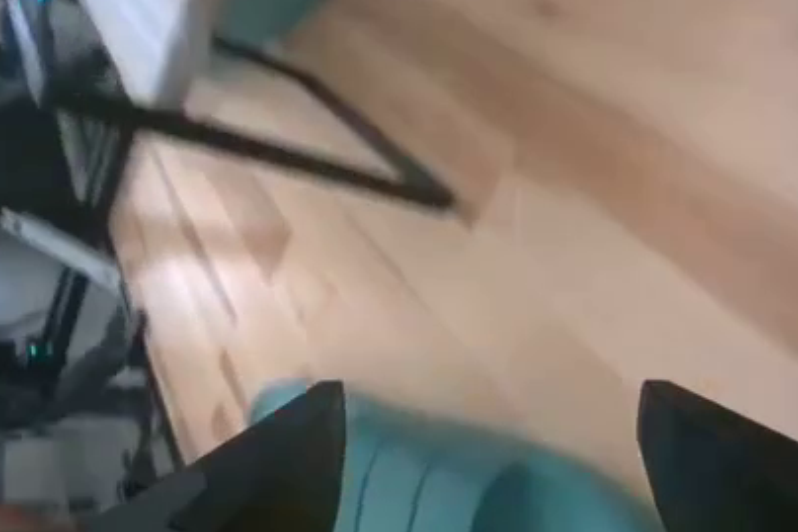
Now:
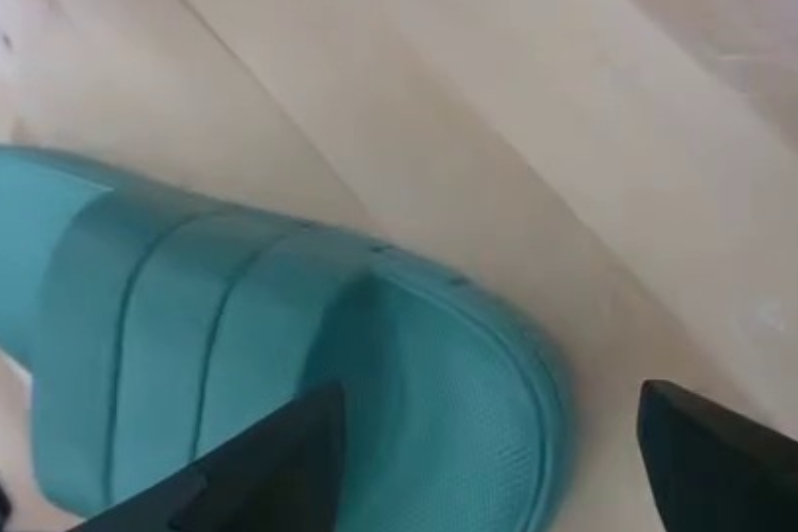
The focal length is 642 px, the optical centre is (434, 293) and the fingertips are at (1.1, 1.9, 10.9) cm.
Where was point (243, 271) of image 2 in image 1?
[438, 456]
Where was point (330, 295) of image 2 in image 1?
[488, 471]
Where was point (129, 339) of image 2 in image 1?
[364, 515]
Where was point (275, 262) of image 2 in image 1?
[460, 449]
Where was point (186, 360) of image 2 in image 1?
out of view
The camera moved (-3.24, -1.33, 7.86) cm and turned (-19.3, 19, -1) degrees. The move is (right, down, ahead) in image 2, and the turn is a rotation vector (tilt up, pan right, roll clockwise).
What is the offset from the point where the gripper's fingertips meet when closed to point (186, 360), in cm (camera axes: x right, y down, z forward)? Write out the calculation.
Match in image 1: out of view, so can't triangulate
Estimated depth ≈ 15.3 cm
Right of the camera = (x − centre x) × depth / focal length = (186 − 434) × 15.3 / 642 = -5.9 cm
Down from the camera = (y − centre y) × depth / focal length = (360 − 293) × 15.3 / 642 = 1.6 cm
Offset = (right, down, depth) − fingertips = (-5.9, 1.6, 15.3) − (1.1, 1.9, 10.9) = (-7.0, -0.3, 4.4) cm
Would closing now pinch that exact spot? no
